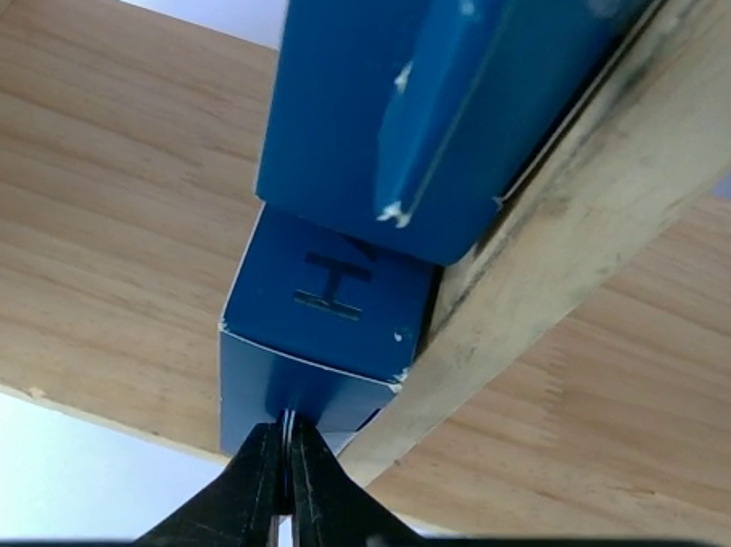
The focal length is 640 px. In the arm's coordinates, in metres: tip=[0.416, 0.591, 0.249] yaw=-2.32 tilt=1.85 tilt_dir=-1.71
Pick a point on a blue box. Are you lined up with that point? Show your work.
Blue box: at (326, 312)
Where the gripper would land, going straight down: (275, 429)
Error right in the image ≈ 0.022 m
Error up in the image ≈ -0.040 m (measured parallel to the ground, though from here the point appears above the landing spot)
Image right, in the arm's axes = (cos(yaw), sin(yaw)) = (cos(-2.32), sin(-2.32)) = (-0.681, -0.732)
Image up, in the arm's axes = (-sin(yaw), cos(yaw)) = (0.732, -0.681)
Move = error right × image right + error up × image up = 0.022 × (-0.681, -0.732) + (-0.040) × (0.732, -0.681) = (-0.044, 0.011) m
New position = tip + move = (0.416, 0.591) + (-0.044, 0.011) = (0.372, 0.602) m
Length of the move = √((-0.044)² + 0.011²) = 0.045 m
Lined up (within 0.02 m)? 0.045 ≥ 0.02, so no
